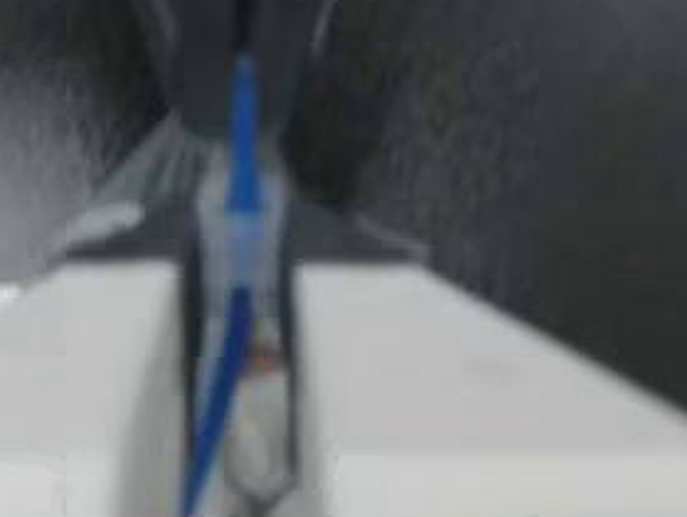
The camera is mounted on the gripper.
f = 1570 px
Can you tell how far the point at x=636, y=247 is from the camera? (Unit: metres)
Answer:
0.309 m
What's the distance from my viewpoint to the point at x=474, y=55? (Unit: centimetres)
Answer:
31.0 cm
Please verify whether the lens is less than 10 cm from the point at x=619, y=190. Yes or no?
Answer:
no
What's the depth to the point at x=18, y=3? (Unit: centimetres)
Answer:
28.9 cm
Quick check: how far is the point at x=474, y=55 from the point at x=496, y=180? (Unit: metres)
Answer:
0.026 m
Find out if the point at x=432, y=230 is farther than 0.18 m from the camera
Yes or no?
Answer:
yes
